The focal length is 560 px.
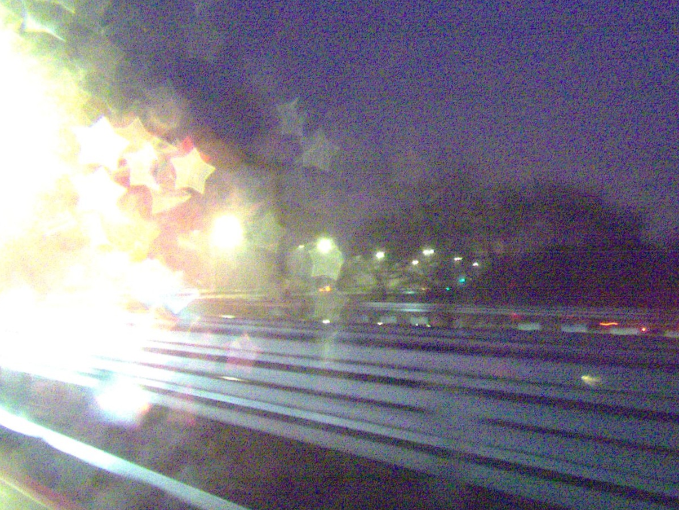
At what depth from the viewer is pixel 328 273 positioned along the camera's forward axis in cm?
4291

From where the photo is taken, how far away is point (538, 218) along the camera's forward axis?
32.4m

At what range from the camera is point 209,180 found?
23404 millimetres

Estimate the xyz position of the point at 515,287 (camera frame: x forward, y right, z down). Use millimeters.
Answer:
(31292, 9884, 1791)

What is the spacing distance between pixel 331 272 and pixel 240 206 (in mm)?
19603

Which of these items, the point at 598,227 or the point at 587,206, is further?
the point at 598,227

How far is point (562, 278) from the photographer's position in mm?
31506

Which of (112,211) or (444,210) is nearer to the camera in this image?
(444,210)

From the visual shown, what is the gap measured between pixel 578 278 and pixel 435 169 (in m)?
10.4

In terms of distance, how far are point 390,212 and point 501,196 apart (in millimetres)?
6080

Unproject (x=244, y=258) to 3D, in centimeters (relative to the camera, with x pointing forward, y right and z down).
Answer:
(2578, -431, 16)

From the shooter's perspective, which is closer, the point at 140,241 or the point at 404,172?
the point at 404,172

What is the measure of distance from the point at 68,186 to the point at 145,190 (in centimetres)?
241

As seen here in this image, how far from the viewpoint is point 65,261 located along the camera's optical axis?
80.2m

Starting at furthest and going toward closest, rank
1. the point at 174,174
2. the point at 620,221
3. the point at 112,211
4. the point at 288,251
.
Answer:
1. the point at 112,211
2. the point at 620,221
3. the point at 288,251
4. the point at 174,174

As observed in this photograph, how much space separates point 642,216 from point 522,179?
6.55 meters

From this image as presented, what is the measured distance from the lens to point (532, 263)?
2913cm

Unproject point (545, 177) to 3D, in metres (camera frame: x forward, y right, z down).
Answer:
(32.32, 11.90, -4.31)

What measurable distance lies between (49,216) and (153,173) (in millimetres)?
68060

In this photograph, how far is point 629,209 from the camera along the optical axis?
96.3ft

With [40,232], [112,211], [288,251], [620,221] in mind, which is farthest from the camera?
[40,232]

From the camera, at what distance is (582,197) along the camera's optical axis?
29707mm

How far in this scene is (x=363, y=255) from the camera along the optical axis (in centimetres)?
5947
